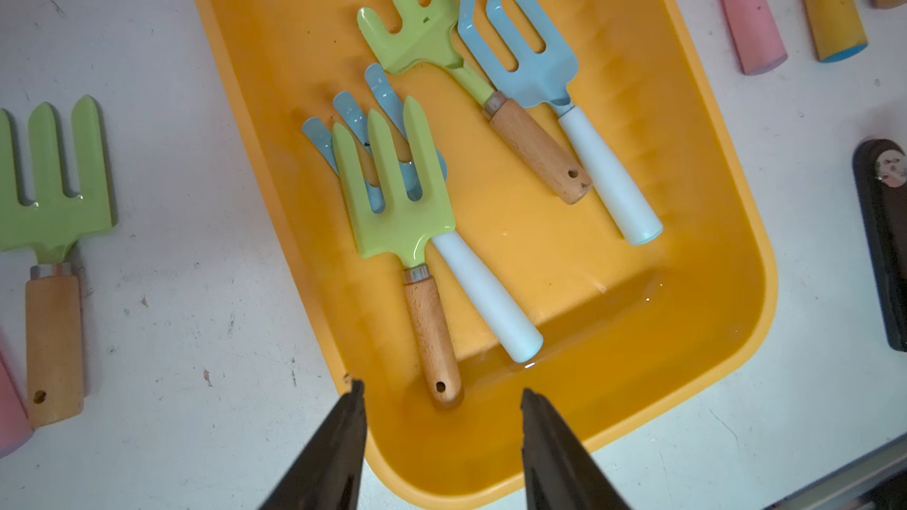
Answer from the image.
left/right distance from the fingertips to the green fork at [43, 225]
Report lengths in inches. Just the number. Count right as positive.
-10.0
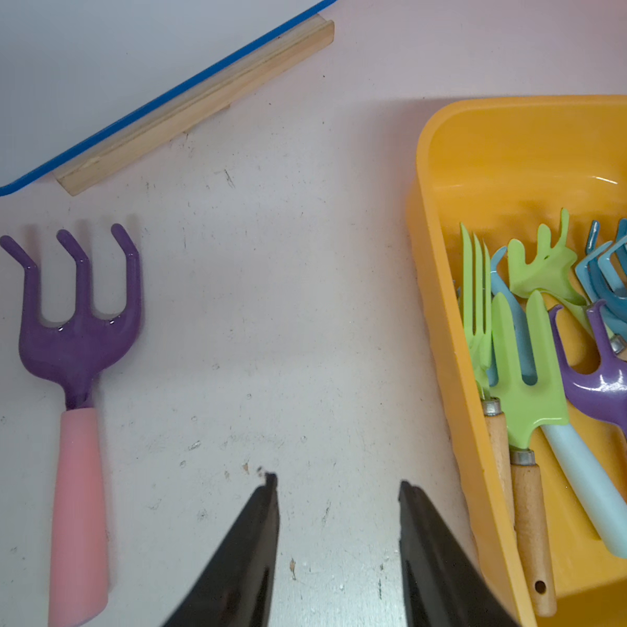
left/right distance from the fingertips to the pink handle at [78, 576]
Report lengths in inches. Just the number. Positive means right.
-5.3
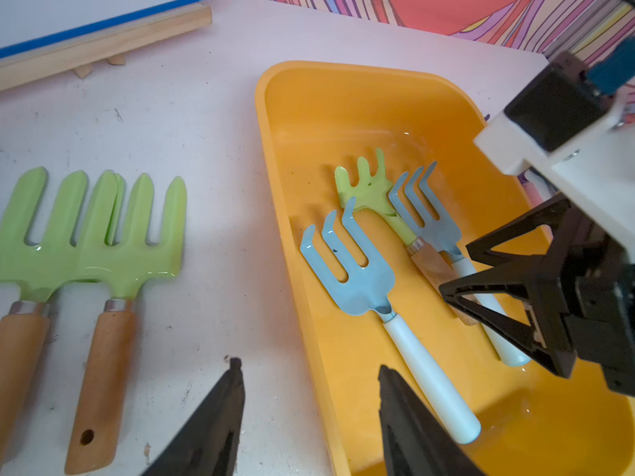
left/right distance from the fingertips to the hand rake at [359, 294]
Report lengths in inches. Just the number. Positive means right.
1.8
